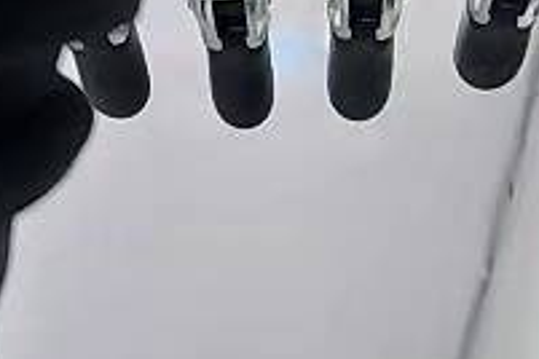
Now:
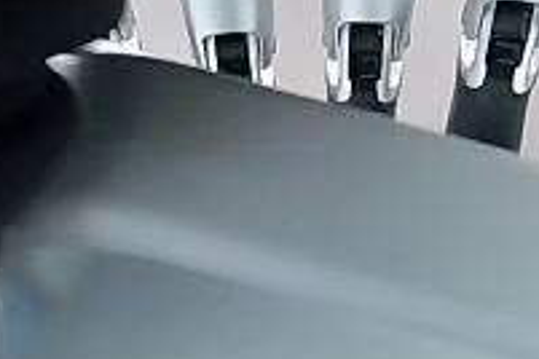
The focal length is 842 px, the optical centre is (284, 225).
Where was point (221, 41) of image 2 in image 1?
on the gripper
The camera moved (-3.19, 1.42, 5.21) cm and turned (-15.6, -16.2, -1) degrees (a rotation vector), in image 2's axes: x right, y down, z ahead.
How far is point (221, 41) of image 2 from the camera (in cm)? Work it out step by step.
In image 1: it moves with the camera, so can't triangulate
Depth ≈ 16.5 cm
